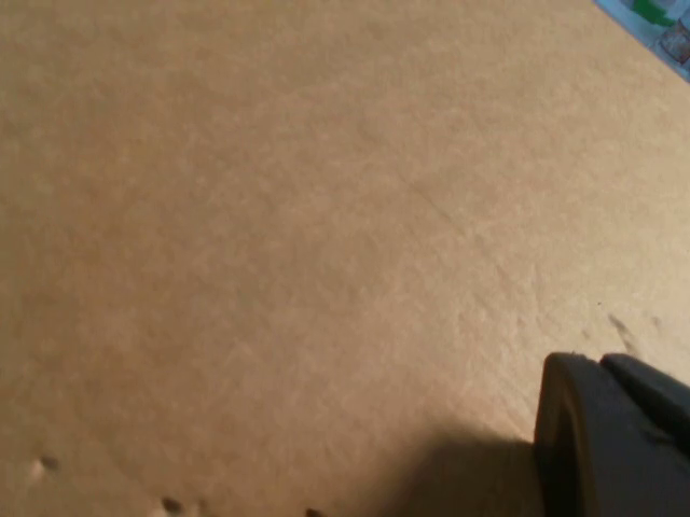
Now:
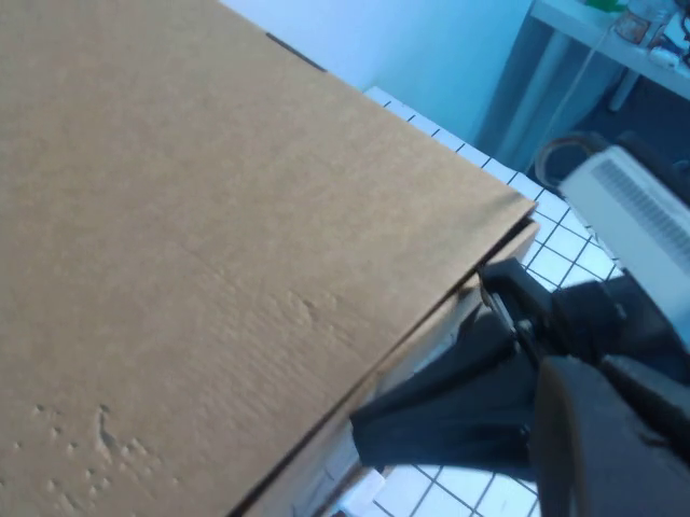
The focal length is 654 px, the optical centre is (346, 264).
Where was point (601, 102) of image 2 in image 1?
hidden
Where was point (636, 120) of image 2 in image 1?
hidden
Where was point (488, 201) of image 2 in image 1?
out of view
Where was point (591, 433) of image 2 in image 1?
on the gripper
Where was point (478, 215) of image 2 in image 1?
out of view
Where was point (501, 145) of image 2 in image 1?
hidden
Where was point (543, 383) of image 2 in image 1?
on the gripper
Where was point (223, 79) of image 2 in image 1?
out of view
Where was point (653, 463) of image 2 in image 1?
on the gripper
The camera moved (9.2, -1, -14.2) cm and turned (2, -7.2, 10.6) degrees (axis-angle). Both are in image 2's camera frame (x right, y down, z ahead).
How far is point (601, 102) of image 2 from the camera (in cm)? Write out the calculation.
In image 1: hidden, so can't triangulate
Estimated depth ≈ 214.3 cm
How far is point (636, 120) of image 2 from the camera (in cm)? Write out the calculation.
In image 1: hidden, so can't triangulate
Estimated depth ≈ 212.2 cm
